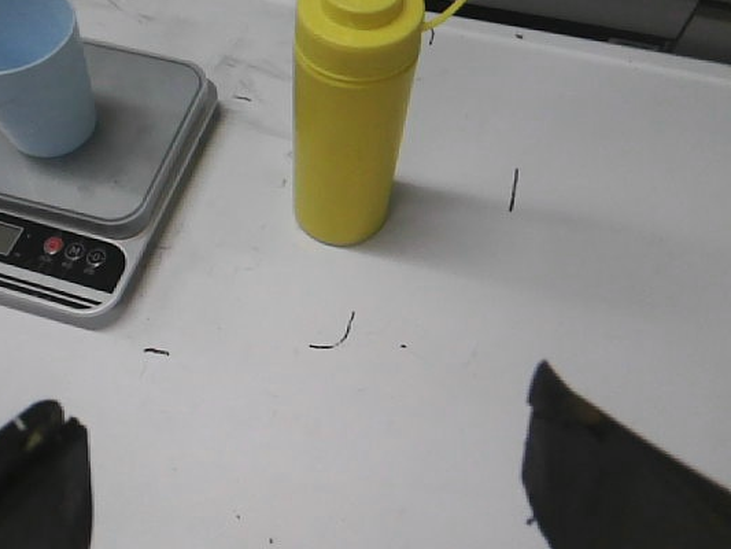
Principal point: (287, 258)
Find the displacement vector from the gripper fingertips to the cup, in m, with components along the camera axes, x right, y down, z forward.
(-0.169, -0.162, 0.292)
